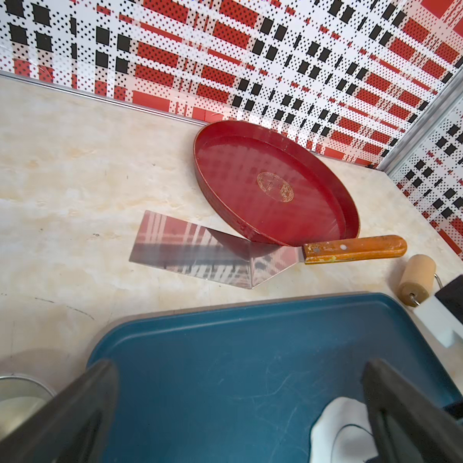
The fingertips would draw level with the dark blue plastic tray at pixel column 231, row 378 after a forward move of 7.8 cm.
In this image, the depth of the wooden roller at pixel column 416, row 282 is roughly 36.9 cm.
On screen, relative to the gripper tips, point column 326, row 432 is lower.
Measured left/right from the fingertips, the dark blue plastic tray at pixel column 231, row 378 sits 0.4 cm to the left.
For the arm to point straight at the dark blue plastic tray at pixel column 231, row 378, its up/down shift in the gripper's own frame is 11.4 cm down.
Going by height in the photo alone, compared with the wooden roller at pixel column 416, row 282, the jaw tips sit lower.
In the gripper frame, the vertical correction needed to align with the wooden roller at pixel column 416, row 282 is 14.2 cm down.
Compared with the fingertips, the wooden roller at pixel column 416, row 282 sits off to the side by 25.6 cm to the right.
